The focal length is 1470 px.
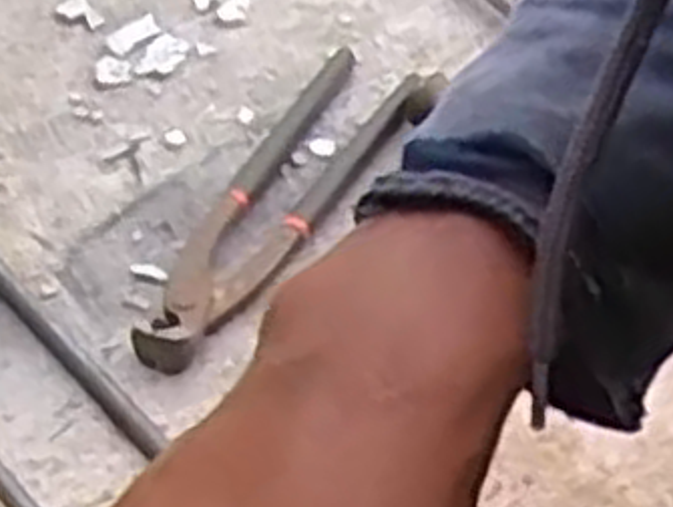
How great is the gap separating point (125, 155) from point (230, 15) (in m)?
0.13

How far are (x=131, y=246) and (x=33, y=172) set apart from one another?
6.8 cm

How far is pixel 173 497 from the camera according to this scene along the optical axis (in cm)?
32.4

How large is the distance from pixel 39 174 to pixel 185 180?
0.07 m

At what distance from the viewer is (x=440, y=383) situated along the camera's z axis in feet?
1.01

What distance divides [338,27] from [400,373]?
0.51m

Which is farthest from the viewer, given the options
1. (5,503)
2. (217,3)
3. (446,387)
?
(217,3)

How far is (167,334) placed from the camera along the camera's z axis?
2.007 ft

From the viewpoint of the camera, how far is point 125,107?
0.74 meters

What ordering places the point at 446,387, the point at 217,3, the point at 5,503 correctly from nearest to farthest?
the point at 446,387 → the point at 5,503 → the point at 217,3

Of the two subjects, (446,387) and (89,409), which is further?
(89,409)

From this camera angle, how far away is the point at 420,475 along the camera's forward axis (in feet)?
1.01

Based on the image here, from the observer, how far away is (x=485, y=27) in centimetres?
80.9

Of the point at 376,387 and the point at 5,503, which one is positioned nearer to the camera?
the point at 376,387

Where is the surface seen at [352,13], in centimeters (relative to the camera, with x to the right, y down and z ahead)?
(0.9, -13.3, 80.9)

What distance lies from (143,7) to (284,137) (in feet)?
0.45

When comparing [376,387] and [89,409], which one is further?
[89,409]

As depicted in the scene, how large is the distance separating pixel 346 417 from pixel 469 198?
0.06m

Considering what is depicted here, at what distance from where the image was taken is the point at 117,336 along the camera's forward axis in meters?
0.63

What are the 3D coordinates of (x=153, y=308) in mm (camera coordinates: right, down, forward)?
(-80, 24, 642)

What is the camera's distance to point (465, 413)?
1.019ft

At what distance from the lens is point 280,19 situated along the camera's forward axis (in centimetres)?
79.9

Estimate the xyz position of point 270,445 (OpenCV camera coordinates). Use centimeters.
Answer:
(-1.4, 4.1, 31.9)
